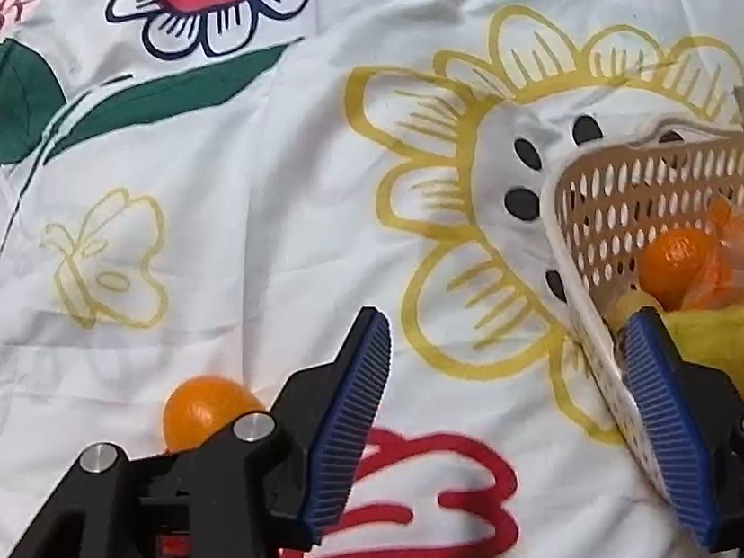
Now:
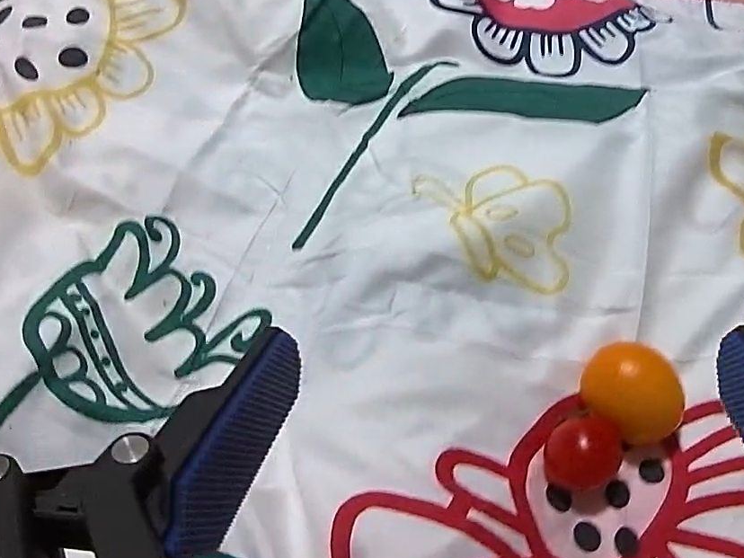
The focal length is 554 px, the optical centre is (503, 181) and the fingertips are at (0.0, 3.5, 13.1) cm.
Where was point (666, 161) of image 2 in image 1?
[281, 126]
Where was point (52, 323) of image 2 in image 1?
out of view
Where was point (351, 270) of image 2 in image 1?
out of view
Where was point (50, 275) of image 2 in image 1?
out of view
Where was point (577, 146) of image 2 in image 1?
[190, 140]
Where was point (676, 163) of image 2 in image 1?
[296, 124]
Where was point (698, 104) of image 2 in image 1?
[348, 38]
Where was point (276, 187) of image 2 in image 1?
out of view
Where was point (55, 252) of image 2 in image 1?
out of view
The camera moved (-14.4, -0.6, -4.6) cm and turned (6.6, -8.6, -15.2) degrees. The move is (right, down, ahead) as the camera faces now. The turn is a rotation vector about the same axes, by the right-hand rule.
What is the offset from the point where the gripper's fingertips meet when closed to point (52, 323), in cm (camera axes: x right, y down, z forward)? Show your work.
In image 1: out of view, so can't triangulate
Depth ≈ 15.0 cm
Right of the camera ≈ -16.9 cm
Down from the camera ≈ 5.3 cm
Offset = (right, down, depth) - fingertips = (-16.9, 5.3, 15.0) - (0.0, 3.5, 13.1) = (-16.9, 1.8, 1.9) cm
Between the fingers? no
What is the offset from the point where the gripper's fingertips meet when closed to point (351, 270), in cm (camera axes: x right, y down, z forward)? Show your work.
In image 1: out of view, so can't triangulate
Depth ≈ 22.6 cm
Right of the camera ≈ -6.4 cm
Down from the camera ≈ 3.8 cm
Offset = (right, down, depth) - fingertips = (-6.4, 3.8, 22.6) - (0.0, 3.5, 13.1) = (-6.4, 0.3, 9.5) cm
Between the fingers? no
